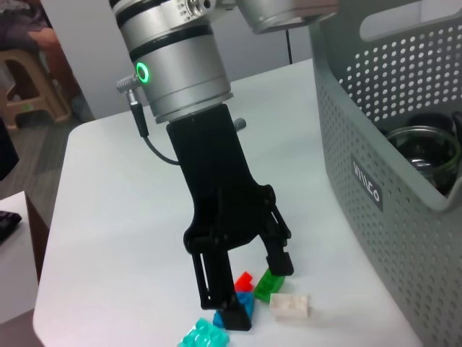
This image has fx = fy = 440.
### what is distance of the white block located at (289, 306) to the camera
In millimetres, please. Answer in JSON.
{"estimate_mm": 366}

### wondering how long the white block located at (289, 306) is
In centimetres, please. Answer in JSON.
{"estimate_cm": 3.4}

